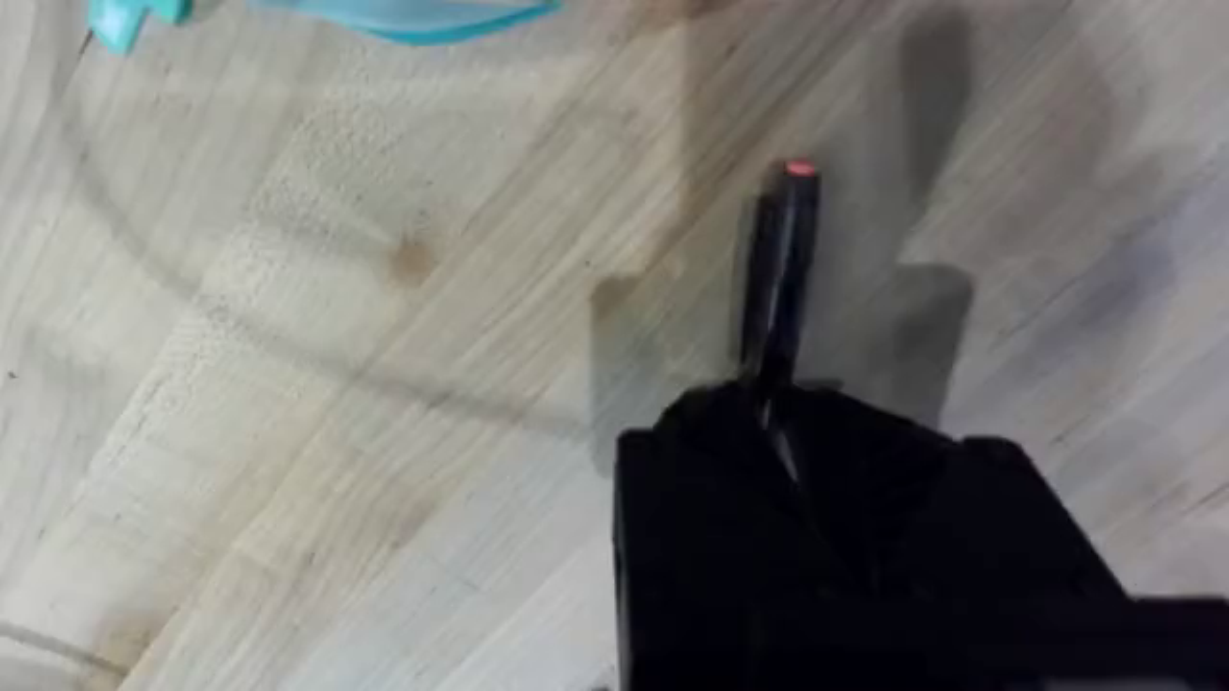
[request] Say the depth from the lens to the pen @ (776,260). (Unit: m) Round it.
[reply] 0.19
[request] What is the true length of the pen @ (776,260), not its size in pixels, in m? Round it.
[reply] 0.07
